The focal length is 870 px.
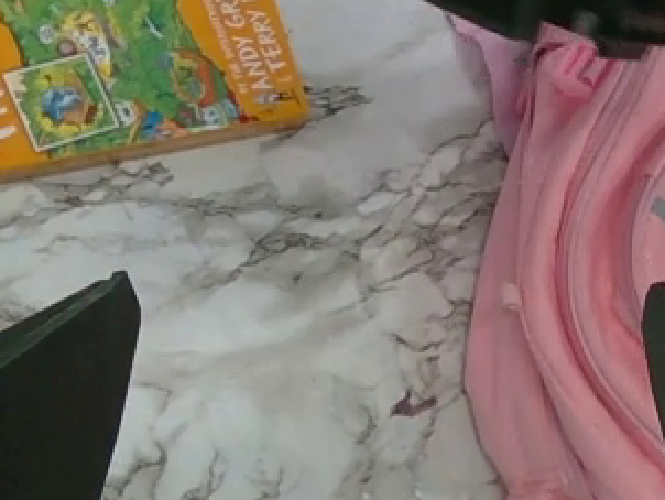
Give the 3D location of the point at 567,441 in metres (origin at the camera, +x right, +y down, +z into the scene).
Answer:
(0.117, 0.095, 0.425)

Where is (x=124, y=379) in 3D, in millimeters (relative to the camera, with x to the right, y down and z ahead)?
(-34, 21, 150)

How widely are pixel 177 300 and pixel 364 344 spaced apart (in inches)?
3.84

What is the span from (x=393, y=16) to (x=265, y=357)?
21.6 centimetres

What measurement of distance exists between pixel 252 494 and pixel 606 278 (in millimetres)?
200

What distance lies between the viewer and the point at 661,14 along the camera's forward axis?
311 millimetres

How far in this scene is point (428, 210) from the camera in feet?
1.585

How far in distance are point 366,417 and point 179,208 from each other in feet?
0.458

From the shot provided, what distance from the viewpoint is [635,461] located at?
40.7 centimetres

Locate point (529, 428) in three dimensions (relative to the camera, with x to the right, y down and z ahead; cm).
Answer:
(10.4, 9.3, 45.1)

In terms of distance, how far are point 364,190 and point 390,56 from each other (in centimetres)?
8.7

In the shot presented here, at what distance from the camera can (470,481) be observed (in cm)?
45.4

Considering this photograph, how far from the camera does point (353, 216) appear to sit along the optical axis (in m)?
0.465

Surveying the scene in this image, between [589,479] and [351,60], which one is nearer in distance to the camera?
[589,479]

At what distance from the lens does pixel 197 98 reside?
16.71 inches

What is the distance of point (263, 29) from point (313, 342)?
0.530 ft

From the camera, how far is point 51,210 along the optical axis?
41.0cm

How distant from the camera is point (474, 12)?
30.9 cm

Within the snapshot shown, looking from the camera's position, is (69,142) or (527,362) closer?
(69,142)

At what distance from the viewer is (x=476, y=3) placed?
0.312 m
